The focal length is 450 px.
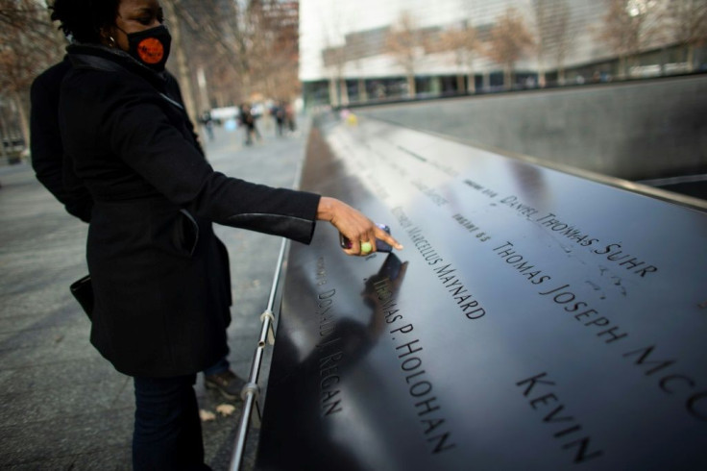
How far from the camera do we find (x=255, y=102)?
161 ft

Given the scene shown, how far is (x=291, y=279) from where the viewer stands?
6.45 feet

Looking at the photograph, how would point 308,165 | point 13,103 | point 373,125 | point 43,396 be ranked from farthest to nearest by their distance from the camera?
point 373,125 > point 308,165 > point 13,103 > point 43,396

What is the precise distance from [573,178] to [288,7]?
35.1 metres

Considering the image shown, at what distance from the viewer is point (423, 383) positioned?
42.6 inches

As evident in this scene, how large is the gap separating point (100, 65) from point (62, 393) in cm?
216

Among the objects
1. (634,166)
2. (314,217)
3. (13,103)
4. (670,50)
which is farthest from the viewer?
(670,50)

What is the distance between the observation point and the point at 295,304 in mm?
1703

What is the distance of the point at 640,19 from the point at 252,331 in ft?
72.9

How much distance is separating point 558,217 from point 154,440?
1751 mm

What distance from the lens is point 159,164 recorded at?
1.22m

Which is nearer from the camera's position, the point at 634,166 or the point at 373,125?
the point at 373,125

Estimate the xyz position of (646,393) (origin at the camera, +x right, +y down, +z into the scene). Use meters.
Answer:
(0.57, 0.31, 0.87)

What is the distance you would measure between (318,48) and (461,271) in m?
60.0

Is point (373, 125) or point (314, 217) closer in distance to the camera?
point (314, 217)

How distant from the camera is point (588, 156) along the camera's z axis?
1435 centimetres

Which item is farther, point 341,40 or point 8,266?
point 341,40

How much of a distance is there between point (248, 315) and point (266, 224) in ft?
8.73

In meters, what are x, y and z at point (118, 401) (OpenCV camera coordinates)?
(-1.37, 0.97, 2.61)

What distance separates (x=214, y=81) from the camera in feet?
146

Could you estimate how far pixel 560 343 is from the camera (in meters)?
1.07

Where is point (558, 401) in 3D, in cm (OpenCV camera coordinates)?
(42, 34, 91)

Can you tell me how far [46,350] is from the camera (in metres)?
2.97
